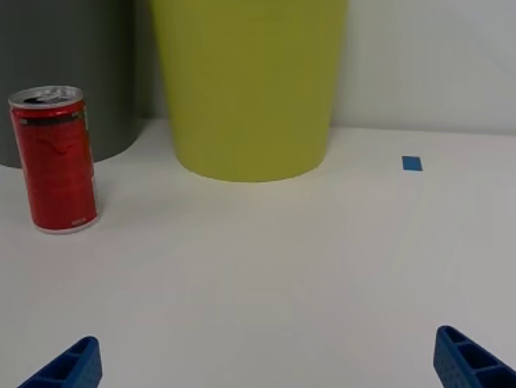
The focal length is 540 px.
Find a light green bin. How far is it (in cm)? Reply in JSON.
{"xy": [249, 33], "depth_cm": 44.5}
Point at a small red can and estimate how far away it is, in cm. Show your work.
Position in the image: (53, 136)
Edges: (44, 87), (65, 231)
Span in the image = sqrt((65 - 44)^2 + (231 - 87)^2) = 146 px
Real span ≈ 11.1 cm
Depth = focal length * real span / span in the image = 540 * 11.1 / 146 = 41.1 cm
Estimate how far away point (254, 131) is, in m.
0.491
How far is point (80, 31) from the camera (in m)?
0.484
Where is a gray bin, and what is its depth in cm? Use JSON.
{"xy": [8, 3], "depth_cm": 45.0}
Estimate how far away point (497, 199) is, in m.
0.489
